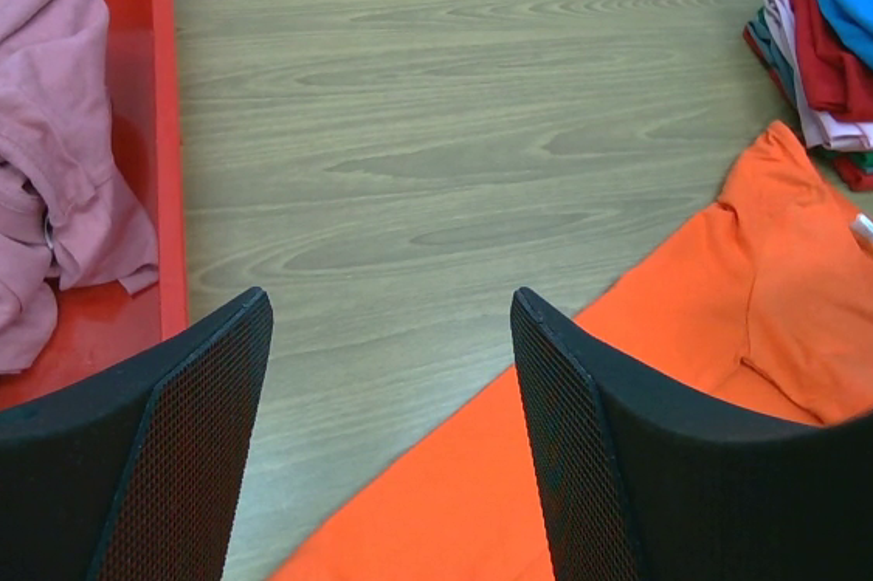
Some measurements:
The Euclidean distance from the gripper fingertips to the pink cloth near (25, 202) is 27.7 centimetres.
